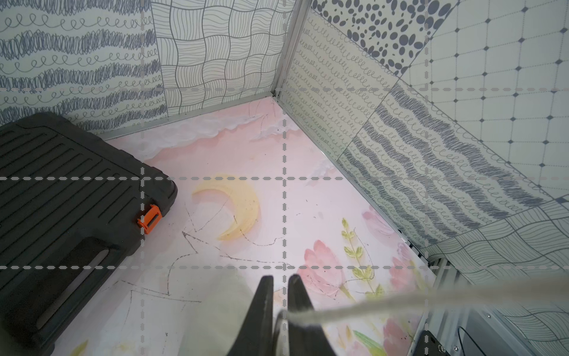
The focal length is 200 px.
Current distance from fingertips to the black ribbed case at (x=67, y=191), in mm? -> Estimated at 383 mm.
